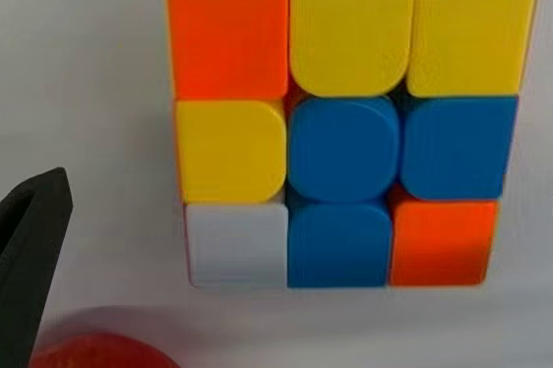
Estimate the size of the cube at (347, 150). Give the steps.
True span ≈ 2.4 cm
Edge pixels: (289, 150), (399, 150)
Span in the image = 399 - 289 = 110 px
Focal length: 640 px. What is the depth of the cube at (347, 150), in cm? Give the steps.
Depth = focal length × true span / span in the image = 640 × 2.4 / 110 = 14.0 cm
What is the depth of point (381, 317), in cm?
24.0
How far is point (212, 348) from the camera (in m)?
0.24
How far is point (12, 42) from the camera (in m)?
0.20
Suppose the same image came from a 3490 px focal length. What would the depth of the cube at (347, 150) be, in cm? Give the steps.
Depth = focal length × true span / span in the image = 3490 × 2.4 / 110 = 76.1 cm
